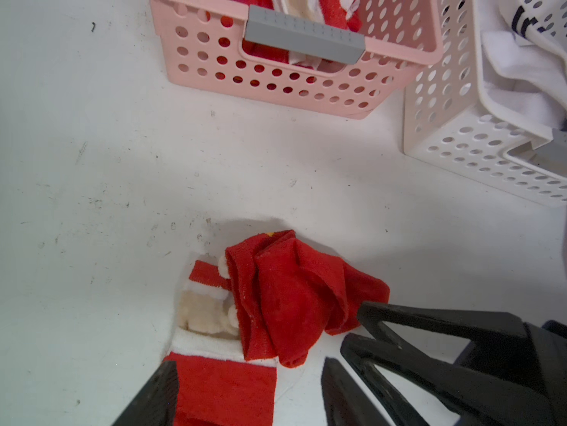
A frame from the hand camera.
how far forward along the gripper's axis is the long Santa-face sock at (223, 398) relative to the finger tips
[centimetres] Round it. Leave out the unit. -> 4
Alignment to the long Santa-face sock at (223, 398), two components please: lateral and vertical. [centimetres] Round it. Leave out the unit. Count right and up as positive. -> [-2, -9]
